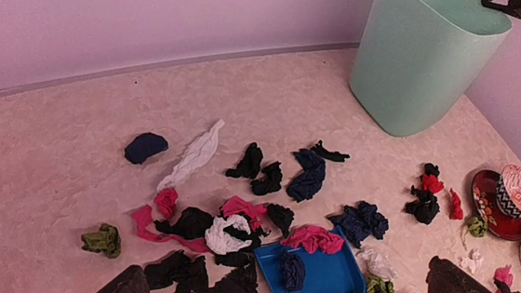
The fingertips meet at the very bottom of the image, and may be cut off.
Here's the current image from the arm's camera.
- In gripper coordinates, how is the bin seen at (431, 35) offset from the fingertips?
- Right: 20.8 cm, up: 1.1 cm, forward: 37.0 cm.
- Give me the fingertip distance to the blue dustpan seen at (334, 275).
- 32.9 cm.
